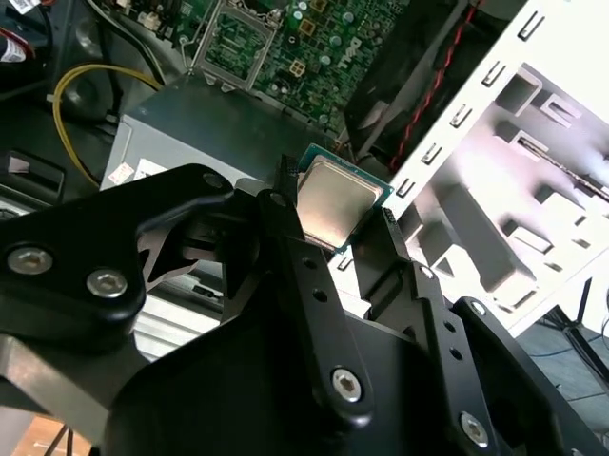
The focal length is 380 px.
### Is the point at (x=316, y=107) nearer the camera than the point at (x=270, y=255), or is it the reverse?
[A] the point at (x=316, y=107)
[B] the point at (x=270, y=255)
[B]

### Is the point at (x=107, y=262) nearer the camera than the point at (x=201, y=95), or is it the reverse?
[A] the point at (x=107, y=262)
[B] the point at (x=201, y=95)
[A]

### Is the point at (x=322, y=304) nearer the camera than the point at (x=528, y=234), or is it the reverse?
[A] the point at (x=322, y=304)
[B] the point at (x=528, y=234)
[A]

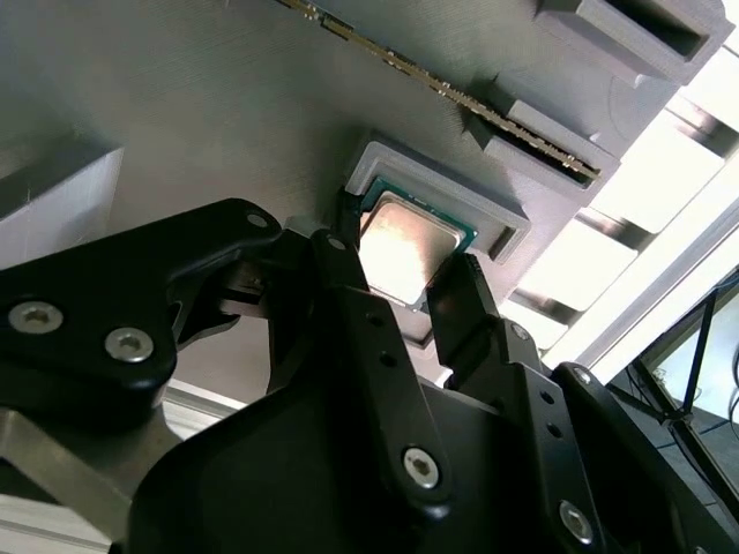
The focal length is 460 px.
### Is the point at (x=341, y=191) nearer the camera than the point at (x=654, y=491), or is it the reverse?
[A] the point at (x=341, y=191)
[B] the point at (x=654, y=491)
[B]

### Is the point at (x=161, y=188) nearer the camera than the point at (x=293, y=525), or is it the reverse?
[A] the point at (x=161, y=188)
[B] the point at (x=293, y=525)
[B]

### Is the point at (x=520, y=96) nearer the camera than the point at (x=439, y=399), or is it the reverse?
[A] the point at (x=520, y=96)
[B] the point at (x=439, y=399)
[B]

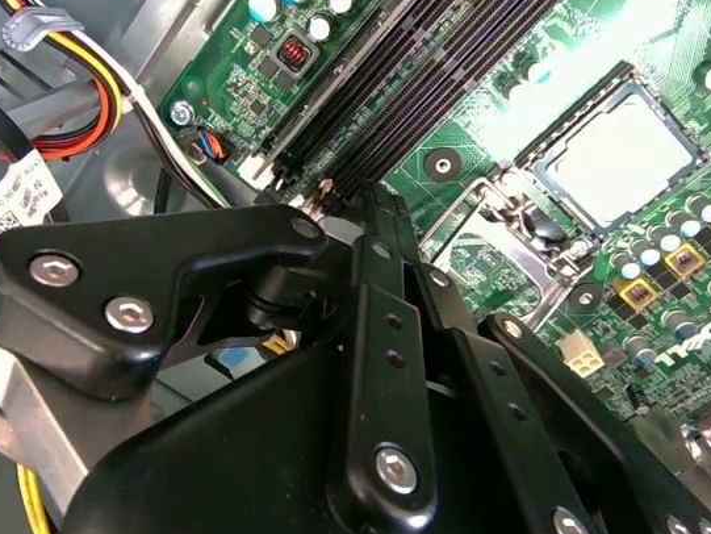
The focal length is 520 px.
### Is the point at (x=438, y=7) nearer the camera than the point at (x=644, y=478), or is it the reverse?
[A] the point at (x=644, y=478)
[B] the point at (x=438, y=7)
[A]

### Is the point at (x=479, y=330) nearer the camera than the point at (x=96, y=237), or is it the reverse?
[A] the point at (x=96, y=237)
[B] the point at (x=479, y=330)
[A]

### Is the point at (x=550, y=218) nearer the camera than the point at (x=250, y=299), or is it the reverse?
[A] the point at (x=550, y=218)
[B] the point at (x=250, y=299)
[B]

